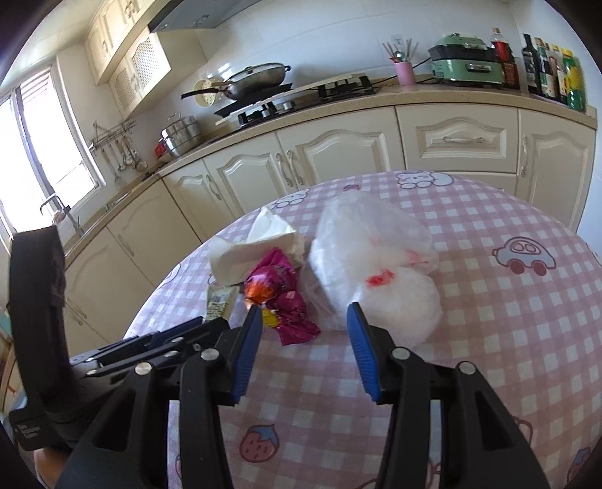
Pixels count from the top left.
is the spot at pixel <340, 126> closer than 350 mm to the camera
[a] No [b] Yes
[a] No

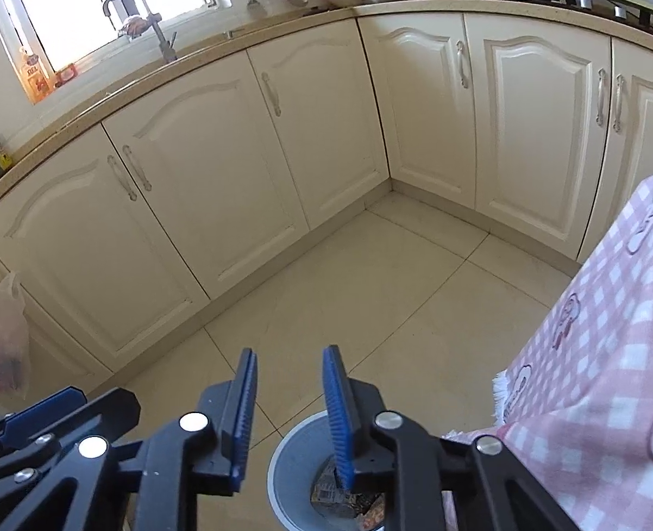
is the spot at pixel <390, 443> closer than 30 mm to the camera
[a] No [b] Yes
[a] No

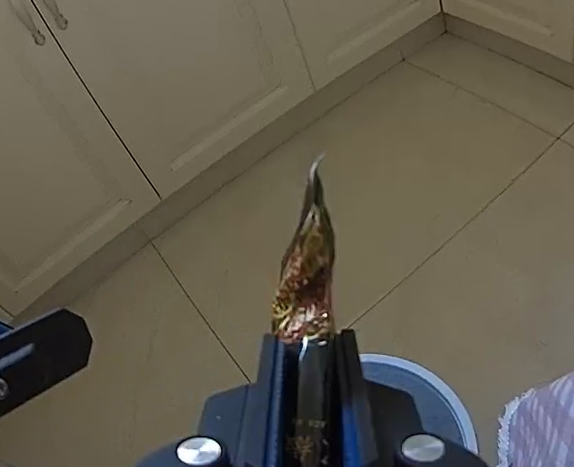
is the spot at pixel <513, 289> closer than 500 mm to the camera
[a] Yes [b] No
[b] No

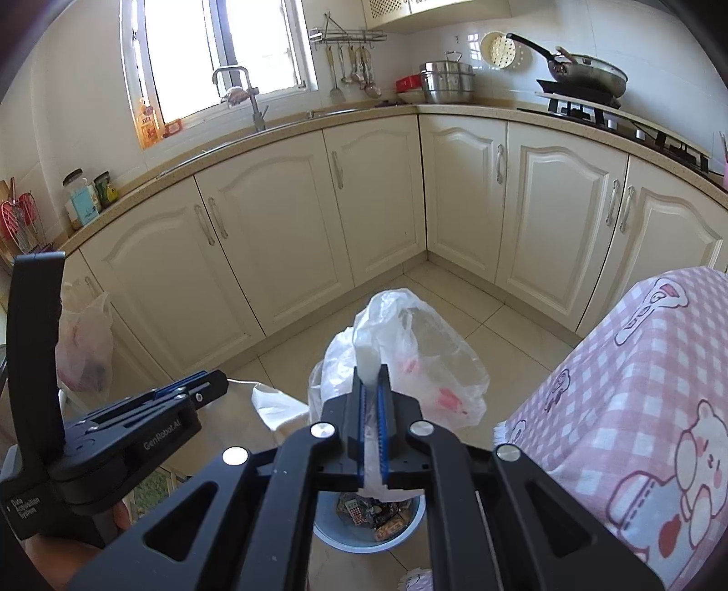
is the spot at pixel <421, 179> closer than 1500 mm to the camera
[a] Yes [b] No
[a] Yes

